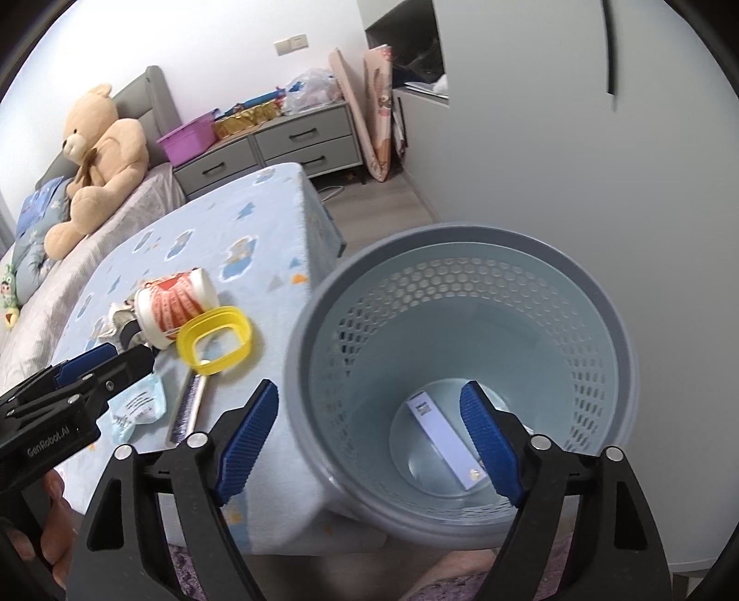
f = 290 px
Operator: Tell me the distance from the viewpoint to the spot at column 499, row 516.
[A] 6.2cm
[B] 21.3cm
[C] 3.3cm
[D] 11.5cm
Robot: D
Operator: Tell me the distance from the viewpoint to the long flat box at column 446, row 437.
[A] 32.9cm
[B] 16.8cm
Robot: A
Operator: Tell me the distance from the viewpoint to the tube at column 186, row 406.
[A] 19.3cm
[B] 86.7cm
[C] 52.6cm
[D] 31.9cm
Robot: A
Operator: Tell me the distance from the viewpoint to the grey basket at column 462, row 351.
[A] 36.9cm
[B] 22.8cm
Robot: A
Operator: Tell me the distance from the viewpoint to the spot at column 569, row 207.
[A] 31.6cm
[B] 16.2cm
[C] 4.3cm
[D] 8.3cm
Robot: A
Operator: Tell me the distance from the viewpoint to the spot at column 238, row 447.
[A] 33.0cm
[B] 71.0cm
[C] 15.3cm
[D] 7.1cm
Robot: D
